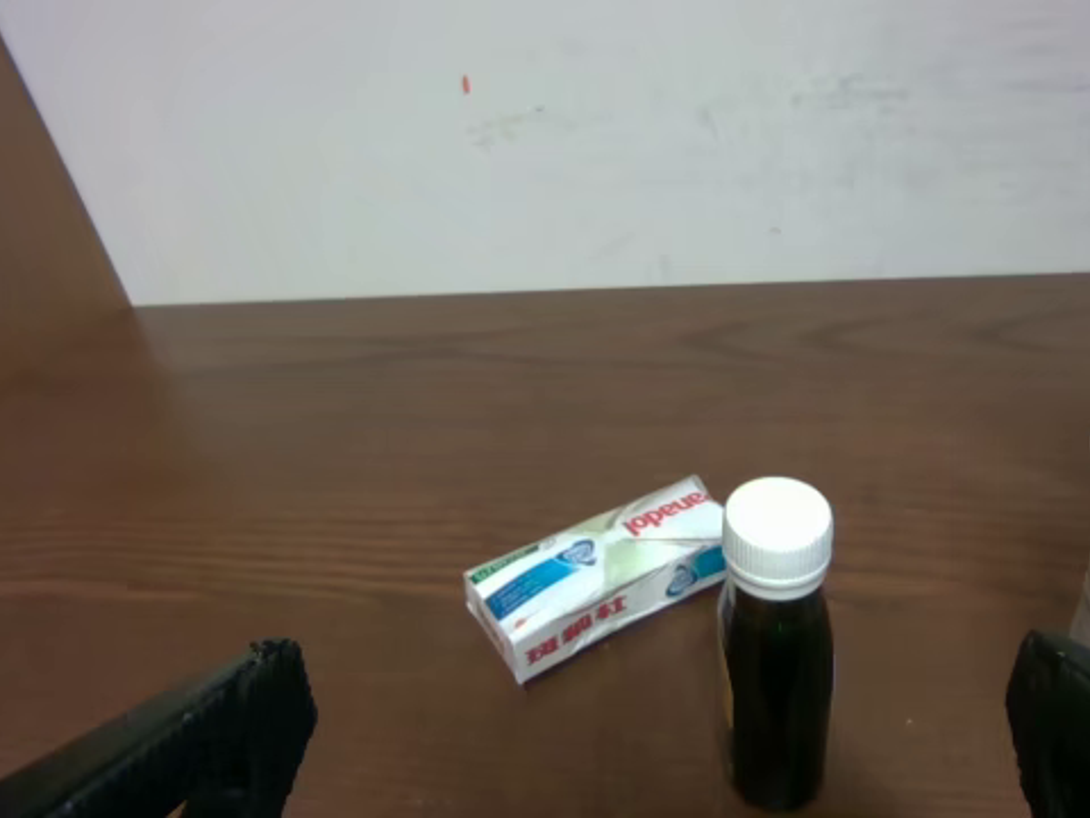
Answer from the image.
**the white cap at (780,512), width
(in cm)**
2.7cm.

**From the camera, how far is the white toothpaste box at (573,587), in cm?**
28.9cm.

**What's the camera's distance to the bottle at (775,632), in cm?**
20.0cm.

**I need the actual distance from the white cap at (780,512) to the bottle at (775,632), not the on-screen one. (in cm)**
3.3cm.

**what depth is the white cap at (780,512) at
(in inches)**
7.8in.

